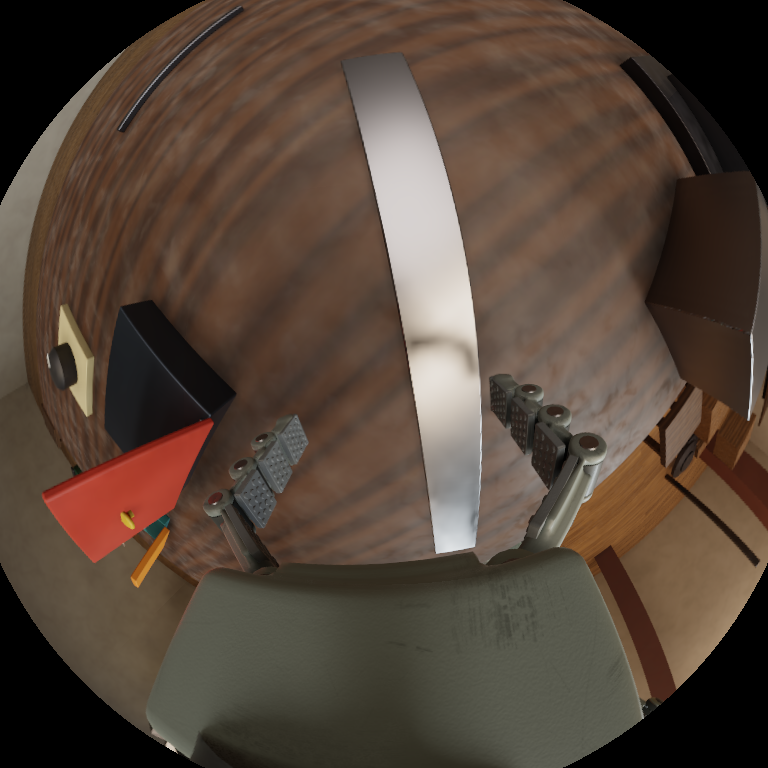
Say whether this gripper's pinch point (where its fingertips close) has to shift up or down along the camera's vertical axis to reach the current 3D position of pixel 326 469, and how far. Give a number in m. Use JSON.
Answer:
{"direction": "down", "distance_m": 0.058}

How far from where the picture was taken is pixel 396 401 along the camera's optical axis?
18.4 centimetres

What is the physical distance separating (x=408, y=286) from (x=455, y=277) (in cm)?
3.1

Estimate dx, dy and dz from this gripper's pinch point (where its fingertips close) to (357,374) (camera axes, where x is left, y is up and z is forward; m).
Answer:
(0.024, 0.023, 0.029)

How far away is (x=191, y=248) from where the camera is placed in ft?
0.466

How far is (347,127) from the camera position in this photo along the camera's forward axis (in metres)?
0.110

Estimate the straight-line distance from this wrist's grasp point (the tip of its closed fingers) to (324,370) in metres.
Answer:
0.061

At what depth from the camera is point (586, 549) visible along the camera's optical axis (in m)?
1.725

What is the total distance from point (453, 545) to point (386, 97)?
0.423 metres

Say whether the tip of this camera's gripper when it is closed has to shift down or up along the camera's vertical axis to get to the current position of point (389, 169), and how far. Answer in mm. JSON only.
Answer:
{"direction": "up", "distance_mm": 153}

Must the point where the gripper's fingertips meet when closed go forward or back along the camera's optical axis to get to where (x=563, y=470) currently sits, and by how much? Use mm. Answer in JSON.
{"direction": "back", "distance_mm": 87}

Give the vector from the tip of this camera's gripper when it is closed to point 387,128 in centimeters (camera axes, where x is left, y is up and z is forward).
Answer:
(0.3, 18.6, -4.0)

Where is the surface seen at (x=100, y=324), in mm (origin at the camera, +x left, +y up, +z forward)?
(344, 72, 164)

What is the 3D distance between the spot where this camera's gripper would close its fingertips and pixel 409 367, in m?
0.038

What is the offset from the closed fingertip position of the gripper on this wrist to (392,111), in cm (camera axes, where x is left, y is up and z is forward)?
(0.0, 20.2, -4.7)

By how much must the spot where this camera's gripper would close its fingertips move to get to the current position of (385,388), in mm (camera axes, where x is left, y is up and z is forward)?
(4, 14, 32)

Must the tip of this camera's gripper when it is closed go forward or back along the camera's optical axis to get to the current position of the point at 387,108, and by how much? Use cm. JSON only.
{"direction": "back", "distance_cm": 4.8}

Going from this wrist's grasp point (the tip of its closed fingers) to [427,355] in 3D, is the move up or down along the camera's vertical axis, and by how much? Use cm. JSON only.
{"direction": "up", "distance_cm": 3.6}

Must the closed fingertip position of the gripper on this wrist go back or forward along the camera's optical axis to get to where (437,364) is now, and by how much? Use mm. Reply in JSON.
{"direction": "forward", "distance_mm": 21}
